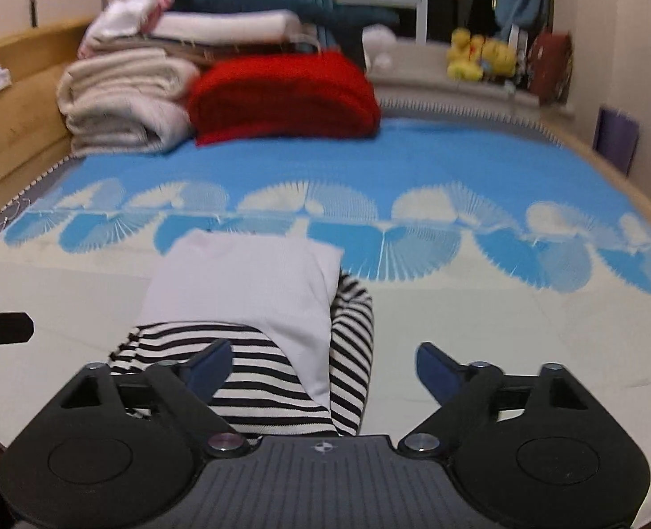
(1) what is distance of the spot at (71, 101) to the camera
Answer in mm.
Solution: I'd estimate 942 mm.
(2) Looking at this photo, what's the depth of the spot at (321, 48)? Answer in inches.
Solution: Roughly 39.0 in from the viewpoint.
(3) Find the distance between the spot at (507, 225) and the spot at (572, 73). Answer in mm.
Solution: ~1273 mm
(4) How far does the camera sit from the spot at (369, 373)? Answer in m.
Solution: That's 0.322 m.
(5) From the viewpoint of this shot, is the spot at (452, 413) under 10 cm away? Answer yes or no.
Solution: Yes
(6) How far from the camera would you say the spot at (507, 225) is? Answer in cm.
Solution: That's 59.9 cm.
